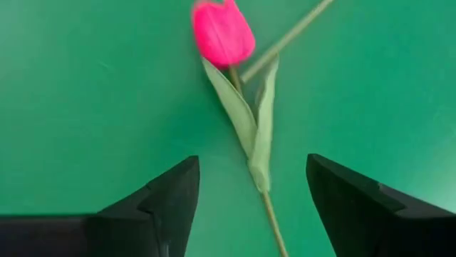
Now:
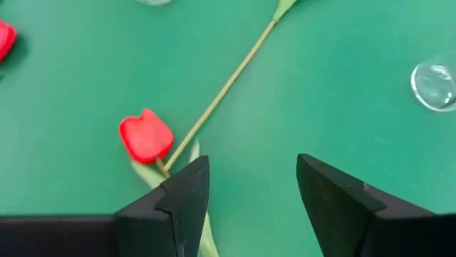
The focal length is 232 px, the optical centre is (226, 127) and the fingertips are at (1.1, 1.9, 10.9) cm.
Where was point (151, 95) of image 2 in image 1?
out of view
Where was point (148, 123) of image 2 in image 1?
[230, 15]
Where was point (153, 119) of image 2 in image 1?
[236, 12]
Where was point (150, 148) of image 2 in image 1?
[228, 51]
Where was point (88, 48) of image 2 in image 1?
out of view
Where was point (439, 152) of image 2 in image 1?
out of view
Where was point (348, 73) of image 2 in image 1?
out of view
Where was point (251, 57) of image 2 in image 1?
out of view
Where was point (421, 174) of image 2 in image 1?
out of view
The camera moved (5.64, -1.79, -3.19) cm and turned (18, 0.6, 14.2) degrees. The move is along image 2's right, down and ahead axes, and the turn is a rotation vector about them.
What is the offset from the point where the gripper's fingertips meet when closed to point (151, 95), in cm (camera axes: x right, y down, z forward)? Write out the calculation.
Same point in image 1: out of view, so can't triangulate
Depth by eye ≈ 22.6 cm
Right of the camera = (x − centre x) × depth ÷ focal length = (151 − 226) × 22.6 ÷ 232 = -7.3 cm
Down from the camera = (y − centre y) × depth ÷ focal length = (95 − 127) × 22.6 ÷ 232 = -3.1 cm
From the fingertips = (right, down, depth) − fingertips = (-7.3, -3.1, 22.6) − (1.1, 1.9, 10.9) = (-8.4, -5.0, 11.7) cm
Between the fingers? no
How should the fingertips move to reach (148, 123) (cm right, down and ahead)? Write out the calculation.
Same point in image 1: (230, 15)
Lens distortion: small
Without the rotation = (230, 15) rotated by (-18, -0.6, -14.2) degrees = (211, 97)
Parallax in x = 211 − 148 = 63 px
Pixels from centre = 211 − 226 = -15 px
Depth = (focal length × move right − pixels from centre × move ahead) ÷ parallax = (232 × 5.64 − (-15) × (-3.19)) ÷ 63 = (1308.48 − 47.85) ÷ 63 = 1260.63 ÷ 63 = 20.0 cm
Right of the camera = (x − centre x) × depth ÷ focal length = (148 − 226) × 20.0 ÷ 232 = -6.7 cm
Down from the camera = (y − centre y) × depth ÷ focal length = (123 − 127) × 20.0 ÷ 232 = -0.3 cm
From the fingertips = (right, down, depth) − fingertips = (-6.7, -0.3, 20.0) − (1.1, 1.9, 10.9) = (-7.8, -2.2, 9.1) cm
Between the fingers? no
